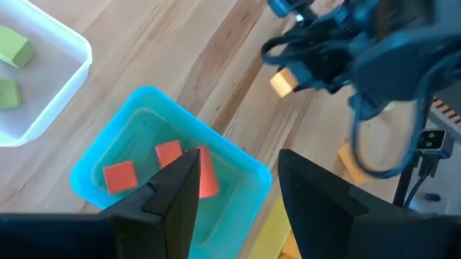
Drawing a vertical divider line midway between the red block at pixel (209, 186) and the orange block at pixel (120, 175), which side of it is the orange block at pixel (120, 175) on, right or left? left
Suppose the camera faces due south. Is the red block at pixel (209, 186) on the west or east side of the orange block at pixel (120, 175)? west
